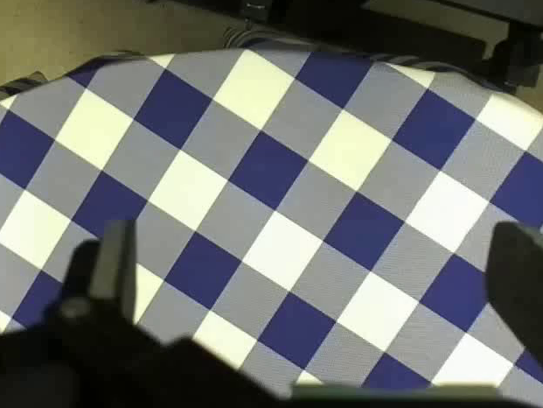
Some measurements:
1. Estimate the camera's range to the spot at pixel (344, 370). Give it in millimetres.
About 488mm from the camera.
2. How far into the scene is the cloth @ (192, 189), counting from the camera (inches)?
18.3in or so.
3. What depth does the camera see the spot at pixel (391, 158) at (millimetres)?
Close to 470mm.
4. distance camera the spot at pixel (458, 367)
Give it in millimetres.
Around 493mm.
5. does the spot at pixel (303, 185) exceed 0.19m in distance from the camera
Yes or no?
Yes
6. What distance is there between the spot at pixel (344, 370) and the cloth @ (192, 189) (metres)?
I'd say 0.174m.
